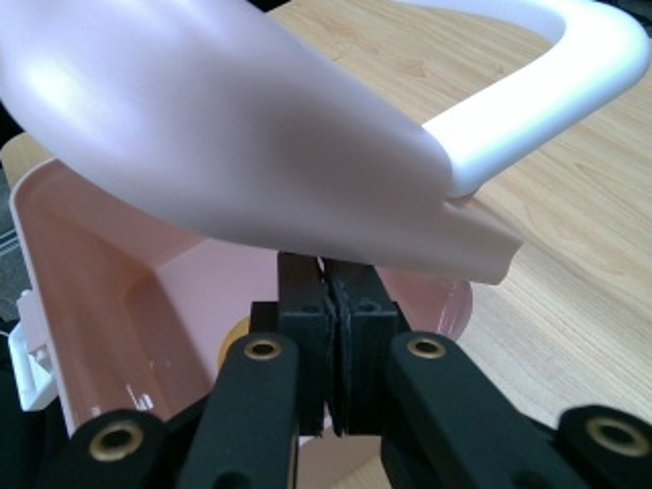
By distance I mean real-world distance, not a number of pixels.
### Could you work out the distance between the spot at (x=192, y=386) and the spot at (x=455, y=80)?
approx 0.373m

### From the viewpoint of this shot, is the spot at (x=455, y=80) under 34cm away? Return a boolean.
false

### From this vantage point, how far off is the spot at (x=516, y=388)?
Depth: 0.273m.

